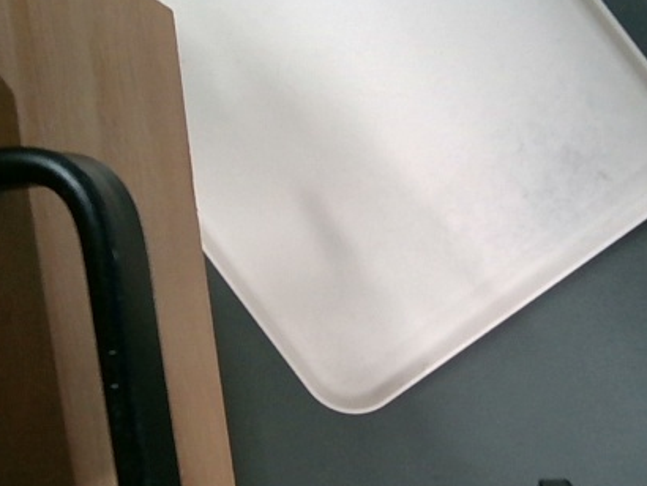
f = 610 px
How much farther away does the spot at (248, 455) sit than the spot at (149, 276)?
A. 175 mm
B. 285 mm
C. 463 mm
B
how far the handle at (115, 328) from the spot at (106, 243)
16 mm.
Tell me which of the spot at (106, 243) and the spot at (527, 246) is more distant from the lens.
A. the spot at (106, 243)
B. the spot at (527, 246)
B
